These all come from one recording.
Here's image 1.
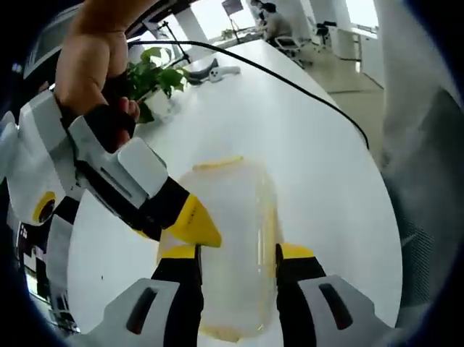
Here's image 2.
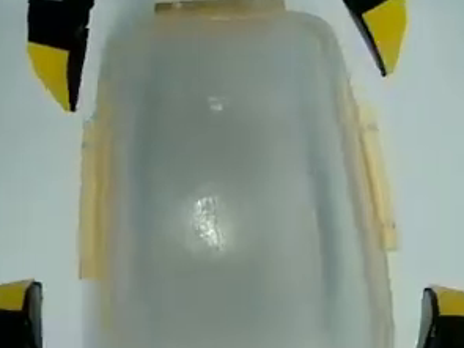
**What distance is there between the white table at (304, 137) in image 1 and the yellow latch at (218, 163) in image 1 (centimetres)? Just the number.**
15.9

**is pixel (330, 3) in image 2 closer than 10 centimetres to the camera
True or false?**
False

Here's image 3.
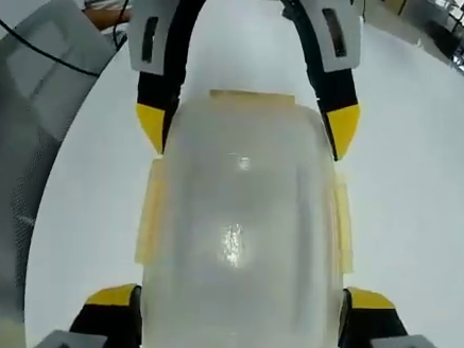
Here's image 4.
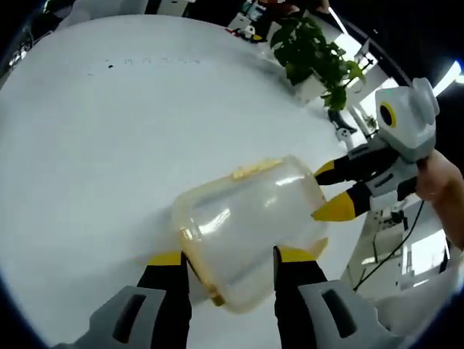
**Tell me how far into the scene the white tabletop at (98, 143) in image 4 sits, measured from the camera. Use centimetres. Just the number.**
15.1

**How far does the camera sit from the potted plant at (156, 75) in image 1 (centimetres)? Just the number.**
39.1

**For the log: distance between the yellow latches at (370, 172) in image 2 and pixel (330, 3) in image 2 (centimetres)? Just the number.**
14.7

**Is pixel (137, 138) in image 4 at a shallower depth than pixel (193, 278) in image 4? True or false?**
False

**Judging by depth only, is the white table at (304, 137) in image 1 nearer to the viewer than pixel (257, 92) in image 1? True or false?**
True

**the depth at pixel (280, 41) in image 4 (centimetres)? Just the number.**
36.2

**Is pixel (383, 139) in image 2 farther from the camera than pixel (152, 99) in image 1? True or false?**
False

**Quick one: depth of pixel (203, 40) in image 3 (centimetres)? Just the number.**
31.6

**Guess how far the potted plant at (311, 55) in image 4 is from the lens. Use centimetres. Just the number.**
33.8

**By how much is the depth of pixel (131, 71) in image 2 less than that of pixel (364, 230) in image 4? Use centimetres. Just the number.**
190.1

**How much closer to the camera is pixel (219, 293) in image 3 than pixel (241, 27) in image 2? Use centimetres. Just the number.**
10.7

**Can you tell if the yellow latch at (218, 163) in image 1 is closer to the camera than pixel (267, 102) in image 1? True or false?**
True

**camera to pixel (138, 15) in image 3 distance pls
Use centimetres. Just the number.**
9.1

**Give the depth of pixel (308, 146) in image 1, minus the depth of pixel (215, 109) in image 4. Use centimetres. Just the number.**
-4.3

